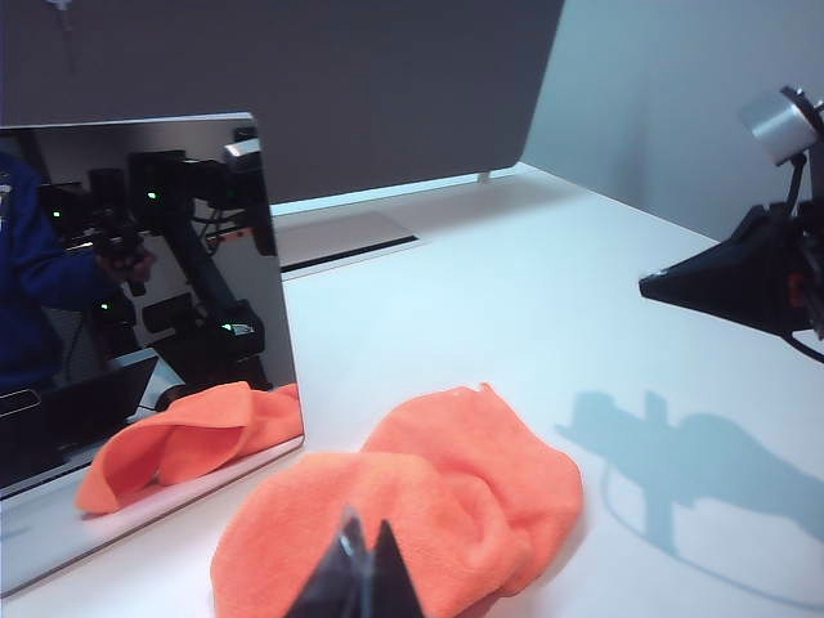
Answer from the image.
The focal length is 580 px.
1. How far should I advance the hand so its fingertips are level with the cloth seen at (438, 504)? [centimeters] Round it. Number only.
18
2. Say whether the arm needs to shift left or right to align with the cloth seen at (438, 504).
right
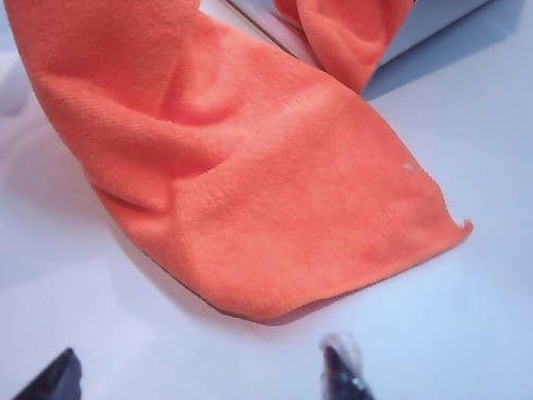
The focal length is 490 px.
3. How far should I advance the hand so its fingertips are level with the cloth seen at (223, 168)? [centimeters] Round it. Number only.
15
